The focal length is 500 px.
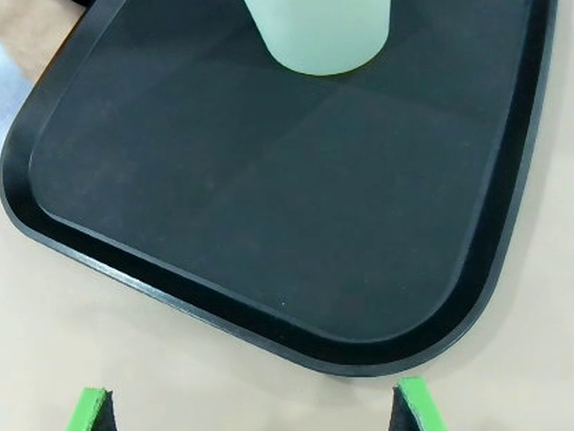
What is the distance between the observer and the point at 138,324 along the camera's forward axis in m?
0.21

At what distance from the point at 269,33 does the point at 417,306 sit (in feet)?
0.46

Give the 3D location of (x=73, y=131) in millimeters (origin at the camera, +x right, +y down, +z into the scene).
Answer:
(-117, -48, 257)

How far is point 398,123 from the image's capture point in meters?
0.22

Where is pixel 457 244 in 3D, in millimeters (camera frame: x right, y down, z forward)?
(71, 11, 198)

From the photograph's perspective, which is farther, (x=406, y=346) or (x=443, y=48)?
(x=443, y=48)

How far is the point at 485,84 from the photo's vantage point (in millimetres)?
222

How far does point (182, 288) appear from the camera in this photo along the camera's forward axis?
0.21 meters

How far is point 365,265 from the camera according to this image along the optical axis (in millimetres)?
202

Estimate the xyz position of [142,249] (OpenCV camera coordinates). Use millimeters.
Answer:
(-67, 15, 223)

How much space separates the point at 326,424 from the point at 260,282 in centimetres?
6.5

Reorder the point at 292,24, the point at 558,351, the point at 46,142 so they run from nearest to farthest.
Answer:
the point at 558,351, the point at 292,24, the point at 46,142

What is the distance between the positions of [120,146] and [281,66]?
3.62 inches

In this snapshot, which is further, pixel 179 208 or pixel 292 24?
pixel 179 208

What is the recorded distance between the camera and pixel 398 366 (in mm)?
176

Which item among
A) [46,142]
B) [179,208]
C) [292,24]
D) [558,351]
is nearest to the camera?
[558,351]

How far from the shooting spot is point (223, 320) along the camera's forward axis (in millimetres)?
193

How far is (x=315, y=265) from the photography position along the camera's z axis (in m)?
0.21

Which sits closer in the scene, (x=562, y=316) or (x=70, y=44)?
(x=562, y=316)

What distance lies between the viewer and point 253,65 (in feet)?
0.82

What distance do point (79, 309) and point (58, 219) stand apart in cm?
5.0

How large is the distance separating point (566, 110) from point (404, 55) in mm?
85

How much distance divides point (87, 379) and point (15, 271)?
76 mm
